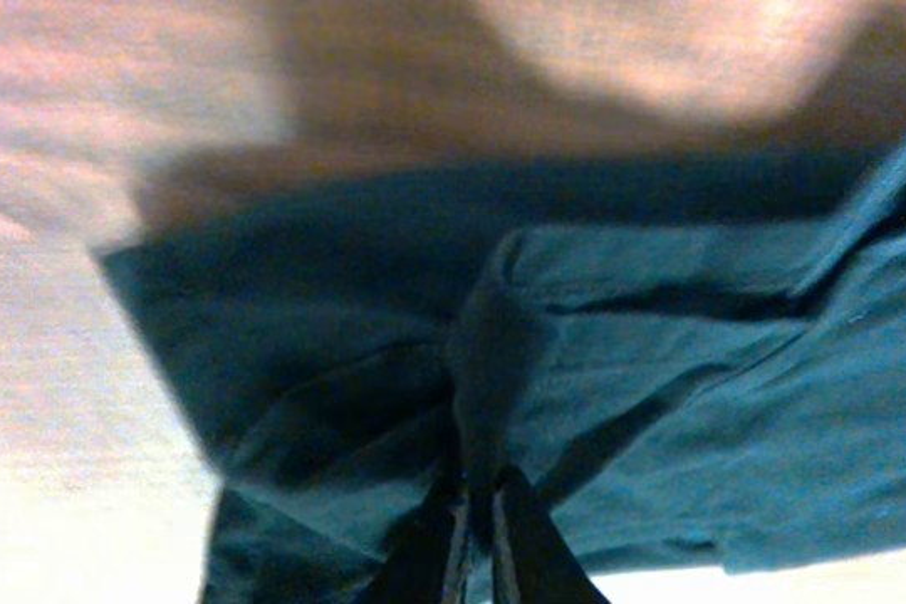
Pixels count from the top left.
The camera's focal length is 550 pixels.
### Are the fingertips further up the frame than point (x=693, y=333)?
No.

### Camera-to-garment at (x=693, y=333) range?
14.8 centimeters.

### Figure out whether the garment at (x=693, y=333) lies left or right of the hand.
Right.

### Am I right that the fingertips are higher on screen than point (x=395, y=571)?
Yes.

